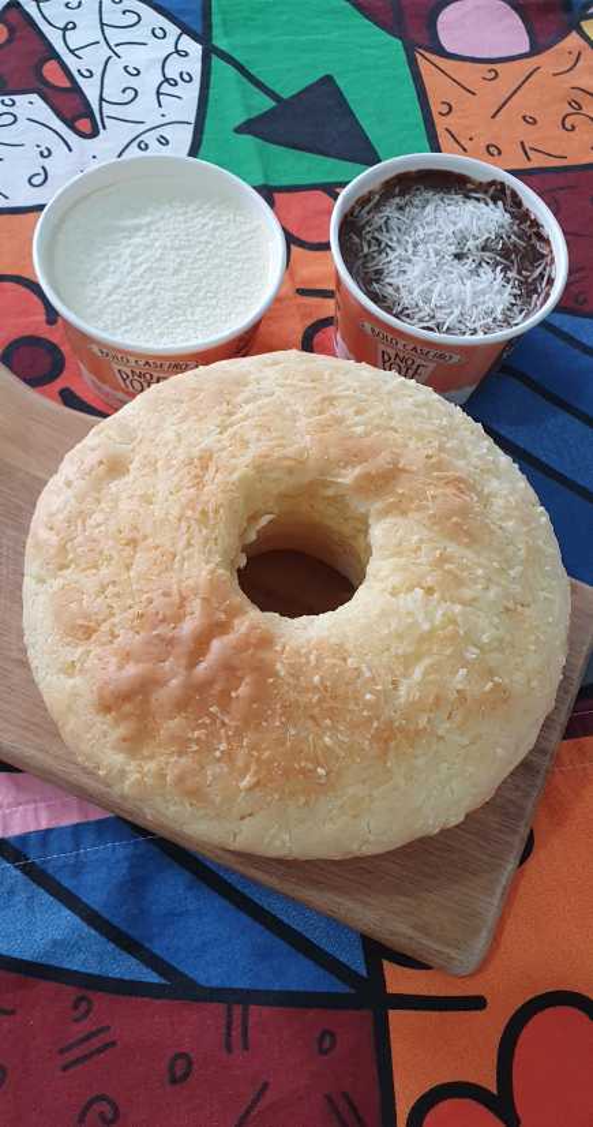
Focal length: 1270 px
Tell me the distance from the viewpoint to the golden brown cake crust near (277, 680).
0.468 m
Width across the shredded coconut topping near (450, 255), please.
0.103 m
How far from the camera would you say the shredded coconut topping near (450, 255) is?
0.609 m
need width of the golden brown cake crust near (277, 680)
0.209 m
Kindly provide the distance between the golden brown cake crust near (277, 680) and the shredded coconut topping near (450, 255).
0.251 m
